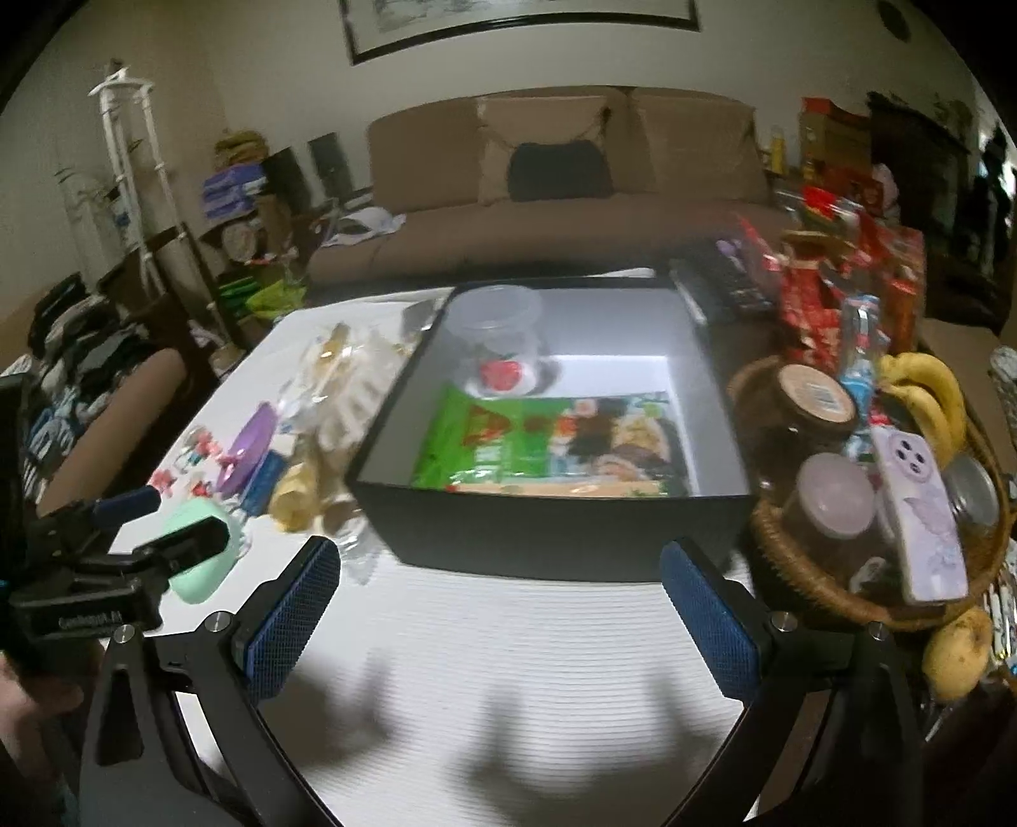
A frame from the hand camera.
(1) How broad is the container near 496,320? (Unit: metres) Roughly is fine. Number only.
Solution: 0.09
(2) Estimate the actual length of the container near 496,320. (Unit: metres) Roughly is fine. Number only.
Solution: 0.14
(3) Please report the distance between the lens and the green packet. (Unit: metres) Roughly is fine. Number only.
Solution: 0.42
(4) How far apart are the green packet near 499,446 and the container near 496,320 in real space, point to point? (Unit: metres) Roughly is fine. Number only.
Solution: 0.15
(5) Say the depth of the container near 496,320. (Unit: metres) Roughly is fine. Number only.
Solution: 0.45
